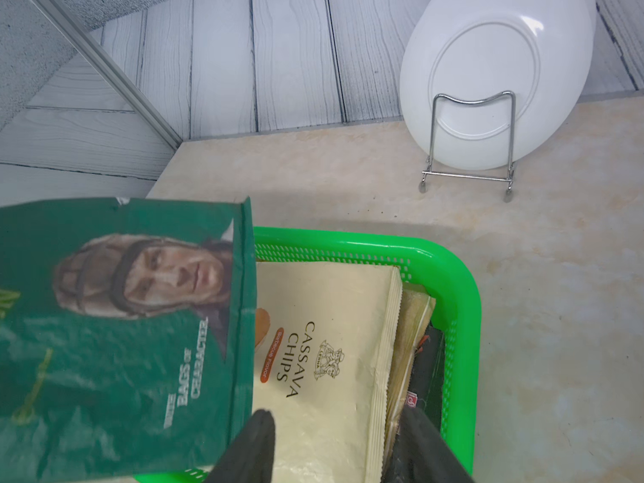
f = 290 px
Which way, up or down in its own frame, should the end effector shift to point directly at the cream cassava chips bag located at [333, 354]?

down

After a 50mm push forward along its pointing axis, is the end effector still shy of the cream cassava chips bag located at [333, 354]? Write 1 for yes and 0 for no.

1

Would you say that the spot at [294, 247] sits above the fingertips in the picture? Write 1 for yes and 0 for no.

1

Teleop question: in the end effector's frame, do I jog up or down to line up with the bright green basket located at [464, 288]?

down

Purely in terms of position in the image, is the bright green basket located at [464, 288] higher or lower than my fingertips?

higher

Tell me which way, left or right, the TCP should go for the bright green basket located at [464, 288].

right

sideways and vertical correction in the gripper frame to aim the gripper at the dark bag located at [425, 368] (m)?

right 0.075m; down 0.109m

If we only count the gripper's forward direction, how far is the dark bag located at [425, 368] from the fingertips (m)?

approx. 0.119m

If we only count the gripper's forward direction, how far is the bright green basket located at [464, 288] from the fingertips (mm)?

approx. 150mm

